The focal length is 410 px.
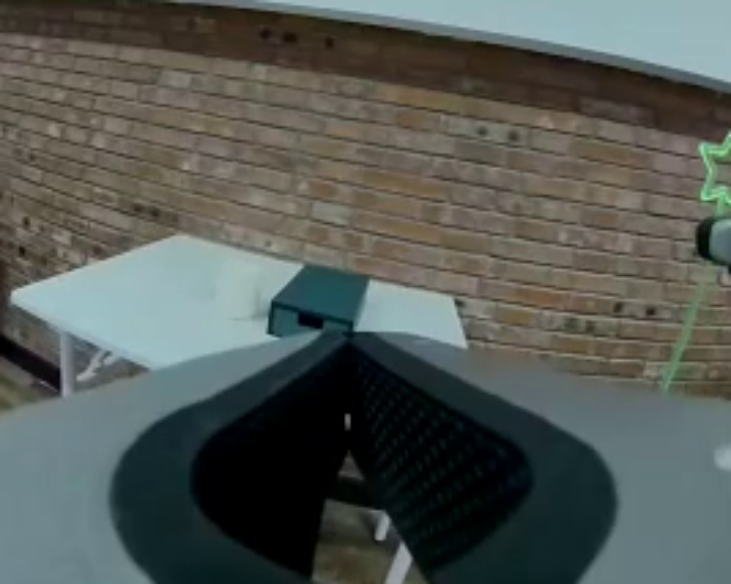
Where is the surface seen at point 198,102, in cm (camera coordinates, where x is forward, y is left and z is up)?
(104.3, 48.8, 52.1)

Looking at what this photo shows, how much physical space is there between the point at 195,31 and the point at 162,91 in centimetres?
21.1

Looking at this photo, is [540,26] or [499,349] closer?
[540,26]

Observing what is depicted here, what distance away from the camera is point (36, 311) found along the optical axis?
0.615 metres

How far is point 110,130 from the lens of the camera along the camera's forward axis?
3.602ft

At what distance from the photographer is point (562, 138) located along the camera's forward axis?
985 millimetres

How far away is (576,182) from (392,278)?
1.815 feet

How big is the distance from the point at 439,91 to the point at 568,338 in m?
0.771

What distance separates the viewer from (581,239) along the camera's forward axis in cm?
106.7

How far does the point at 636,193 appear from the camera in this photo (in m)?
1.014

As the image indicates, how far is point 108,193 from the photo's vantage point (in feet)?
3.817

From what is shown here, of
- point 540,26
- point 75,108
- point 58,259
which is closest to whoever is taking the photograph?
point 540,26

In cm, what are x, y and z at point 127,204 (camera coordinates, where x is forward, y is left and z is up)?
(116.6, 74.6, 23.4)

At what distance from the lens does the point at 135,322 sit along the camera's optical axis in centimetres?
67.8

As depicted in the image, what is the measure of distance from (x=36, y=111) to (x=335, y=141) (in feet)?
3.621

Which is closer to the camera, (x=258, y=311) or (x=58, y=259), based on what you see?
(x=258, y=311)

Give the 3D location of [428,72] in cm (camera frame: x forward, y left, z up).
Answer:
(96.1, -17.5, 55.5)

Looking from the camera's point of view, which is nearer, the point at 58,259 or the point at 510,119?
the point at 510,119

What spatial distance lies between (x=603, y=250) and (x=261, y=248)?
94.4 centimetres

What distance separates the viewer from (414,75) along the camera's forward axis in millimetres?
966

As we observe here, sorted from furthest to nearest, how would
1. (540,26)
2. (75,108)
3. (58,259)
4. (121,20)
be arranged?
1. (58,259)
2. (75,108)
3. (121,20)
4. (540,26)

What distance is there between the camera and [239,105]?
103.5cm

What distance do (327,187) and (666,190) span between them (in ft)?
3.101
